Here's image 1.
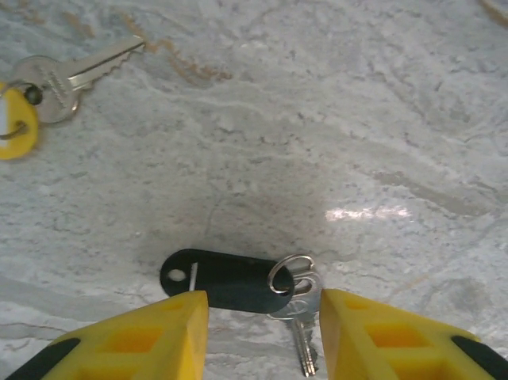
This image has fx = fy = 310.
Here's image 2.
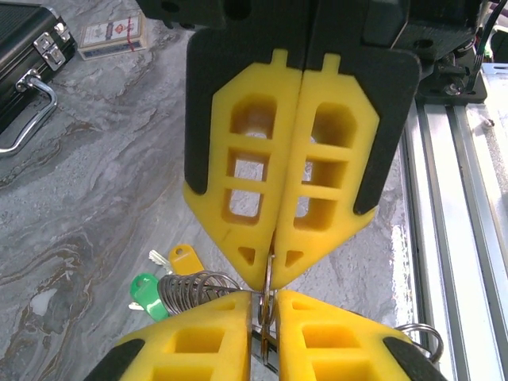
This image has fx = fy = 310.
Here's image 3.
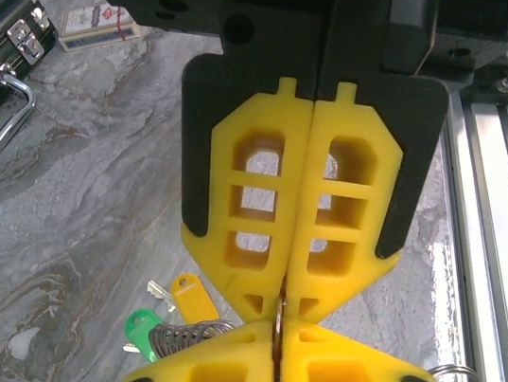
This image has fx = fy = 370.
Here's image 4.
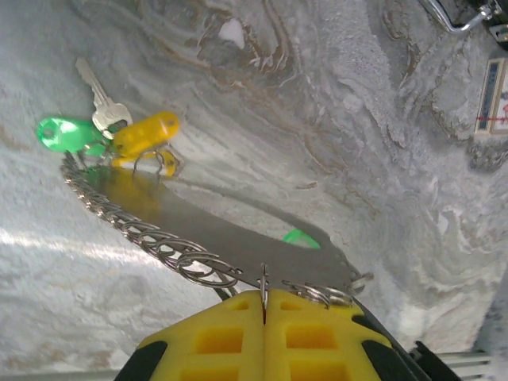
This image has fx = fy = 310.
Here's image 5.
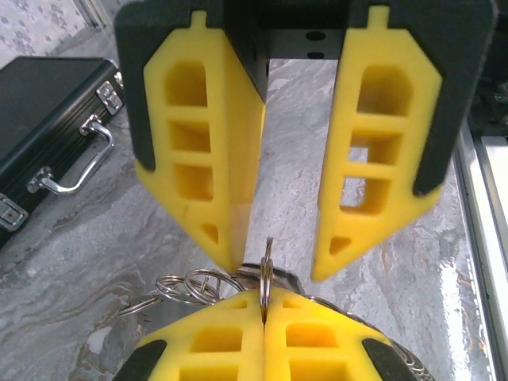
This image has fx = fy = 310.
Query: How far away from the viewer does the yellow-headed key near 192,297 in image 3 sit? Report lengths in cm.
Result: about 25.5 cm
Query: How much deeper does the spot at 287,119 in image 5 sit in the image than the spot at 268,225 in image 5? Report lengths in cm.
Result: about 8.7 cm
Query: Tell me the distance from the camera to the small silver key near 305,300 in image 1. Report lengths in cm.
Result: about 11.9 cm
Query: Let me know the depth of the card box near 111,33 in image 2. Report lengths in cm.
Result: about 42.7 cm
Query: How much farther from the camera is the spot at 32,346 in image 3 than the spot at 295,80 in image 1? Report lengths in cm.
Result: 16.5 cm
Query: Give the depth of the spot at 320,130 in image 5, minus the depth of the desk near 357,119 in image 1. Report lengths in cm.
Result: 26.4 cm
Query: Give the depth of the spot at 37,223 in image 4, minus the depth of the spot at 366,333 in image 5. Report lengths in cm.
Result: 14.4 cm
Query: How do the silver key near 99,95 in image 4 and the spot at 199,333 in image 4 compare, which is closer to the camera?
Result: the spot at 199,333 in image 4
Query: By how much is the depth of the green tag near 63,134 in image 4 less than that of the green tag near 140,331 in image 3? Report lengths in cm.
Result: 4.5 cm
